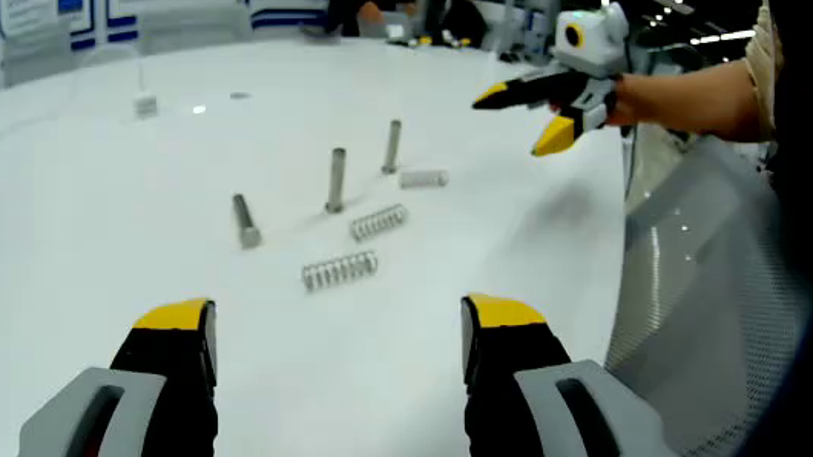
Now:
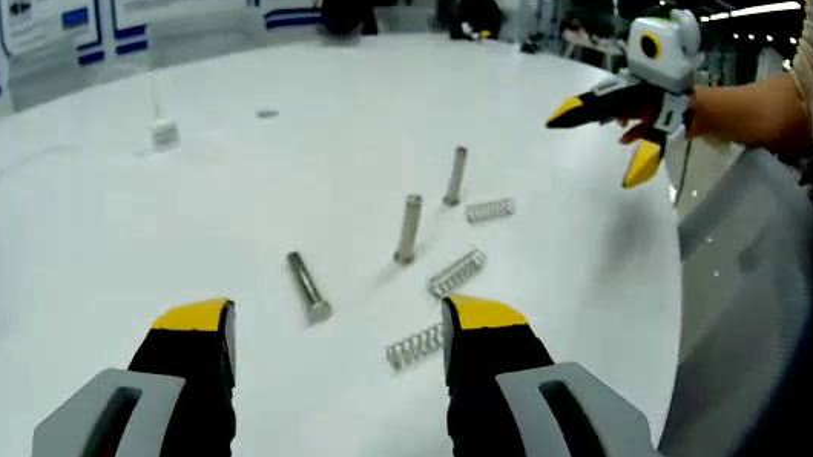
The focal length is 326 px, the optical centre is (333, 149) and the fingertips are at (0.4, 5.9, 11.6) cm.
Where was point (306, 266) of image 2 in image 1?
[247, 204]
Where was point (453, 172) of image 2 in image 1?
[389, 143]
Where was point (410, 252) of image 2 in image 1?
[338, 201]
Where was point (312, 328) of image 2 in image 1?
[245, 252]
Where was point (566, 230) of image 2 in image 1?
[496, 200]
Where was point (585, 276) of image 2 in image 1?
[508, 238]
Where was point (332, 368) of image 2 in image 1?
[255, 283]
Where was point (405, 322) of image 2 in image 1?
[323, 253]
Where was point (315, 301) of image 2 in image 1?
[247, 227]
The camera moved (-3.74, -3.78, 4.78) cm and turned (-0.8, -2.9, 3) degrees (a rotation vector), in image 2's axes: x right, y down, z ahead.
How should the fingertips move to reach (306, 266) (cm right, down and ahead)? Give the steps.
Match in image 1: (247, 204)
Lens distortion: small
With the camera's turn undone = (247, 204) rotated by (0.8, 2.9, -3) degrees = (267, 203)
Shift in y = 203 - 266 = -63 px
Pixels from centre = 203 - 149 = 54 px
Depth = (focal length × move down - pixels from centre × move ahead) / shift = (326 × (-3.78) - 54 × 4.78) / (-63) = (-1232.28 - 258.12) / (-63) = -1490.4 / (-63) = 23.7 cm
Right of the camera ≈ -2.1 cm
Down from the camera ≈ 8.9 cm
Offset = (right, down, depth) - fingertips = (-2.1, 8.9, 23.7) - (0.4, 5.9, 11.6) = (-2.5, 3.0, 12.1) cm
Between the fingers? no
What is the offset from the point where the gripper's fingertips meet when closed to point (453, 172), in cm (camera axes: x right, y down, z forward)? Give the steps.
Match in image 1: (389, 143)
Lens distortion: too large to triangulate
Estimated depth ≈ 29.0 cm
Right of the camera ≈ 11.2 cm
Down from the camera ≈ 2.2 cm
Offset = (right, down, depth) - fingertips = (11.2, 2.2, 29.0) - (0.4, 5.9, 11.6) = (10.8, -3.7, 17.4) cm
Between the fingers? no
